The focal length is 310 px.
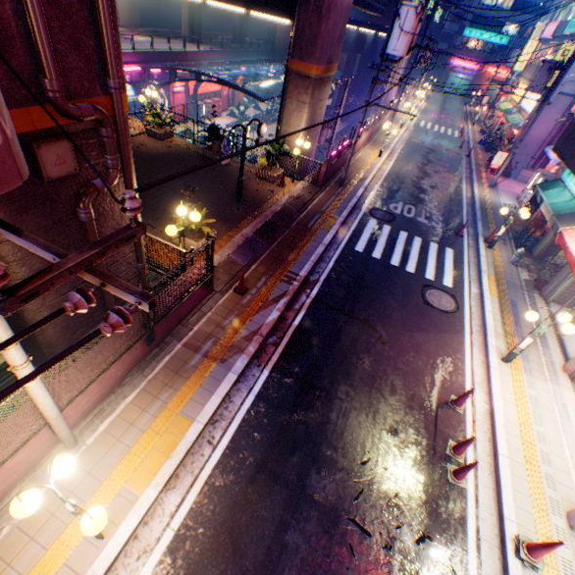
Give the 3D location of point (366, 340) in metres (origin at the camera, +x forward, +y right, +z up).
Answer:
(9.58, 2.39, -1.61)

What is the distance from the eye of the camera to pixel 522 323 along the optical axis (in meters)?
11.3

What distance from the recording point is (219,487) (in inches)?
239

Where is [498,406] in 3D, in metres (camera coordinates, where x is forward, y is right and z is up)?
(8.47, 5.60, -3.15)

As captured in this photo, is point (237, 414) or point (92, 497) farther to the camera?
point (237, 414)

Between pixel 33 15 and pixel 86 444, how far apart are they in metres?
6.80

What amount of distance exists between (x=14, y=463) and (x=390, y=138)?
98.4 feet

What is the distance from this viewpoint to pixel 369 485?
261 inches

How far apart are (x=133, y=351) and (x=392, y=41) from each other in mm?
14480

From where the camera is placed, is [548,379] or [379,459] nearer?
[379,459]

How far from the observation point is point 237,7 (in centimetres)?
1441

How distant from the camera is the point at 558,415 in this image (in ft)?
28.3

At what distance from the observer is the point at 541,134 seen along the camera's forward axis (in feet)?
74.1

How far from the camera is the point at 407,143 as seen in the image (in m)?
27.7

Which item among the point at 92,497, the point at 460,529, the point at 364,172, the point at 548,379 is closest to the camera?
the point at 92,497

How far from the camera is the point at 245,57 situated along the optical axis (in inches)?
1741

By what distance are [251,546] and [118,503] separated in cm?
242

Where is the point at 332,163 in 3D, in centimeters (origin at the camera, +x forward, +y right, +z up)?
(1646, 234, 654)

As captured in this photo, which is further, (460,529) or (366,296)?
(366,296)

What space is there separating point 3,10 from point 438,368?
1127 centimetres

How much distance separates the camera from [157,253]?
10.1 m

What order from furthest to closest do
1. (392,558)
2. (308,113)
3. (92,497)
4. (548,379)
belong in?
(308,113), (548,379), (392,558), (92,497)

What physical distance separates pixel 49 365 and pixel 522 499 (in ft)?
29.8
